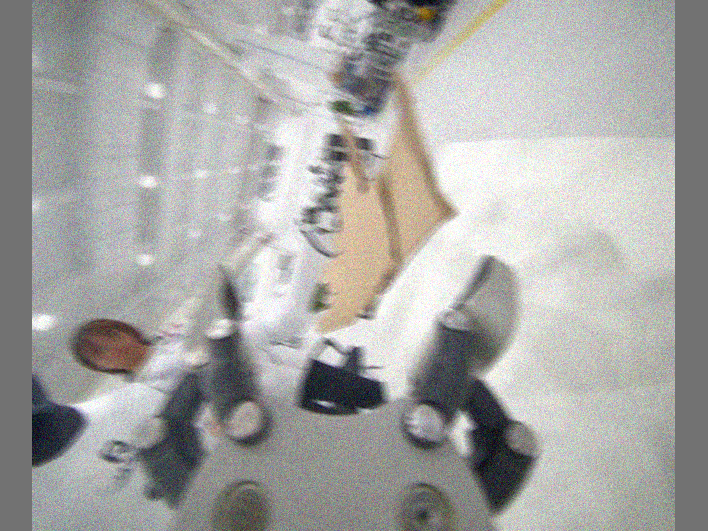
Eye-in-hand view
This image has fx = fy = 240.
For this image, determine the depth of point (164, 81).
397 centimeters

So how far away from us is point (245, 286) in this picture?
660 centimeters

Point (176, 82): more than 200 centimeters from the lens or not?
yep

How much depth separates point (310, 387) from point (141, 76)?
264 centimeters

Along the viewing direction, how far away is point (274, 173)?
715 centimeters

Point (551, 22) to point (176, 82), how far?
557 centimeters

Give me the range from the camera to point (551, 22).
109 centimeters

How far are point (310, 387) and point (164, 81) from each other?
565 centimeters

